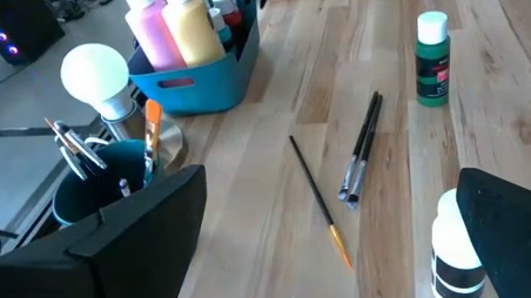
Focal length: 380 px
I'd like to know the width of the green bottle @ x=434, y=43. Answer: 3.2 centimeters
Compute the depth of the green bottle @ x=434, y=43 in camera coordinates. Answer: 36.3 centimeters
